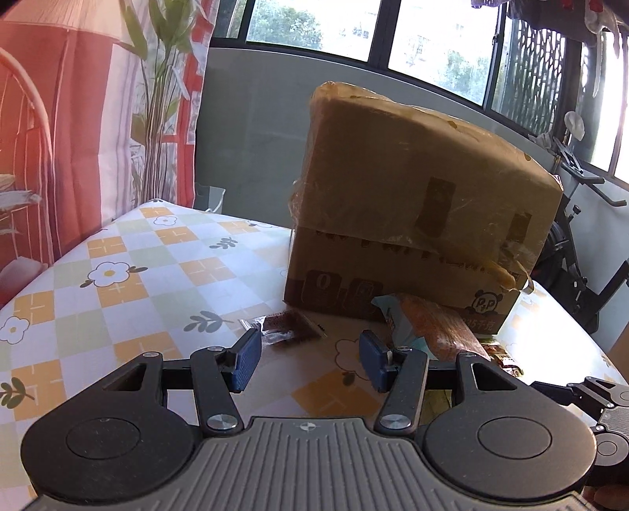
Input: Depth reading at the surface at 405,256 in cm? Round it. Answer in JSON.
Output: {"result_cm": 28}
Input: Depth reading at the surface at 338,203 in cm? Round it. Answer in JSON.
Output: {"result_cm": 26}
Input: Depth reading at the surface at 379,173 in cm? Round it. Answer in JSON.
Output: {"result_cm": 24}
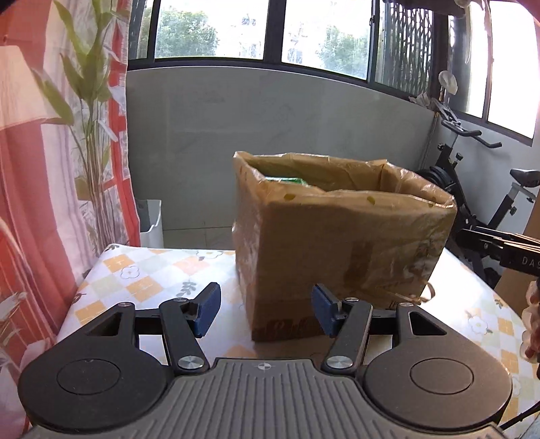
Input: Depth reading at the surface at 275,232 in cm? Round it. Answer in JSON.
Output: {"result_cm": 25}
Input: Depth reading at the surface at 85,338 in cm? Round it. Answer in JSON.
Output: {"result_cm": 6}
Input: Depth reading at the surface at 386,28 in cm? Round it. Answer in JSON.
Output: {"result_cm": 134}
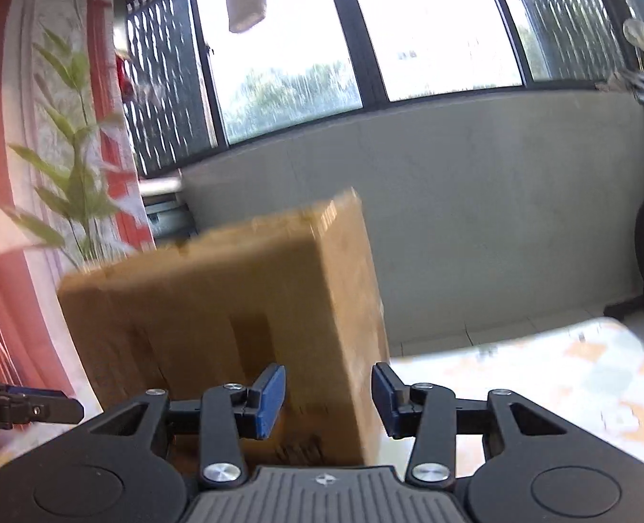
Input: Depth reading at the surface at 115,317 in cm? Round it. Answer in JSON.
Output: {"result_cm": 27}
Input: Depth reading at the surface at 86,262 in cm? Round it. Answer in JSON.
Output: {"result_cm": 67}
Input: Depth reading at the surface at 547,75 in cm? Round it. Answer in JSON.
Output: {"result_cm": 129}
